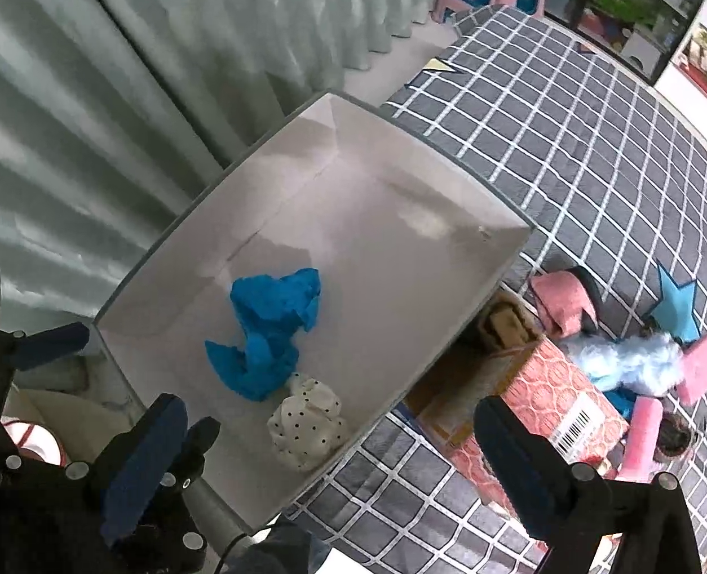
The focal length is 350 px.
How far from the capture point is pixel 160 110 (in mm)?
578

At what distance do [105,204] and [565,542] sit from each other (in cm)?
87.8

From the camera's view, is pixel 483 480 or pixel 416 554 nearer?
pixel 483 480

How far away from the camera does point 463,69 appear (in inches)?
14.78

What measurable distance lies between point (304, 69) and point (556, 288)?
36.72 inches

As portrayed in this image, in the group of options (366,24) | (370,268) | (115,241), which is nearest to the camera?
(370,268)

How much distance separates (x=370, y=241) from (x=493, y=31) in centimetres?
40.7

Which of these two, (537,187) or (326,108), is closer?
(326,108)

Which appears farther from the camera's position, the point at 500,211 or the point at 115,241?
the point at 115,241

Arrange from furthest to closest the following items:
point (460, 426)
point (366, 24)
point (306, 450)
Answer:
point (366, 24), point (306, 450), point (460, 426)

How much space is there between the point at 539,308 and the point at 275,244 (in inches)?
10.20

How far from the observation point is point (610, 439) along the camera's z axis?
13.3 cm

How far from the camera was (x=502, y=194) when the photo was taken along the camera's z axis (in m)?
0.22

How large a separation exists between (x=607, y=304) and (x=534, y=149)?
18.9cm

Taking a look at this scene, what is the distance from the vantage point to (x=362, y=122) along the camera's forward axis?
273mm

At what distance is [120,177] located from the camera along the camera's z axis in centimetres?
64.7

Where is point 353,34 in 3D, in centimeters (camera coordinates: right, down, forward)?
(1.5, -82.3, 91.7)

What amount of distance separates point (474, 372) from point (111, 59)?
2.384ft

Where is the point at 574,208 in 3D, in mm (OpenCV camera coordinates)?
(244, -87, 320)

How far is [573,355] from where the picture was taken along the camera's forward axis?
0.24 m

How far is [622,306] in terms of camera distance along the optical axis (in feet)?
0.95

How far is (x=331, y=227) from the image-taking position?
0.33 m

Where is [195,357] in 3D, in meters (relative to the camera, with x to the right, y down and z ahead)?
(-0.151, 0.068, 0.306)
